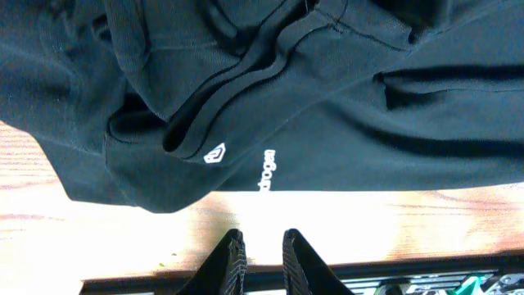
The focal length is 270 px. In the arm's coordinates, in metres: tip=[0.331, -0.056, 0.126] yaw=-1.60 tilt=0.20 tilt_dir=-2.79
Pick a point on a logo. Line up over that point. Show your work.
Logo: at (214, 156)
Going straight down, the gripper lands at: (251, 105)
Offset right in the picture ≈ -0.028 m
Offset up in the picture ≈ -0.039 m
Picture right, in the arm's axes = (cos(yaw), sin(yaw)) = (cos(-1.60), sin(-1.60)) = (-0.029, -1.000)
Picture up, in the arm's axes = (-sin(yaw), cos(yaw)) = (1.000, -0.029)
Move = offset right × picture right + offset up × picture up = -0.028 × (-0.029, -1.000) + (-0.039) × (1.000, -0.029) = (-0.038, 0.029) m
New position = tip + move = (0.331, -0.056) + (-0.038, 0.029) = (0.293, -0.027) m
Length of the move = √((-0.038)² + 0.029²) = 0.048 m
Lined up before the move (within 0.02 m)? 0.048 ≥ 0.02, so no
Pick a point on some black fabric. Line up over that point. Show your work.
Black fabric: at (345, 95)
Going straight down, the gripper lands at: (251, 105)
Offset right in the picture ≈ 0.069 m
Offset up in the picture ≈ -0.002 m
Picture right, in the arm's axes = (cos(yaw), sin(yaw)) = (cos(-1.60), sin(-1.60)) = (-0.029, -1.000)
Picture up, in the arm's axes = (-sin(yaw), cos(yaw)) = (1.000, -0.029)
Move = offset right × picture right + offset up × picture up = 0.069 × (-0.029, -1.000) + (-0.002) × (1.000, -0.029) = (-0.004, -0.069) m
New position = tip + move = (0.331, -0.056) + (-0.004, -0.069) = (0.327, -0.125) m
Length of the move = √((-0.004)² + (-0.069)²) = 0.069 m
Lined up before the move (within 0.02 m)? 0.069 ≥ 0.02, so no
